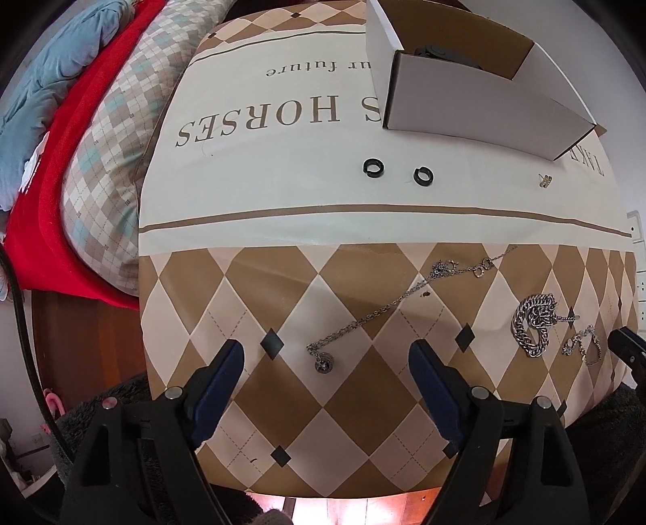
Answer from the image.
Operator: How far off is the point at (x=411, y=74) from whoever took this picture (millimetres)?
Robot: 98 mm
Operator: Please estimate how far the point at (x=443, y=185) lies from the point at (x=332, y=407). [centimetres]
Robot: 16.1 cm
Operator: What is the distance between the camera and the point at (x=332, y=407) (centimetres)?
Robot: 13.7 cm
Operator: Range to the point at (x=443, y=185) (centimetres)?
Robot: 14.6 cm
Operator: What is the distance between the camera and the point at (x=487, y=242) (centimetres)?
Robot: 14.0 cm
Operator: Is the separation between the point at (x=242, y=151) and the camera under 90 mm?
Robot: nope
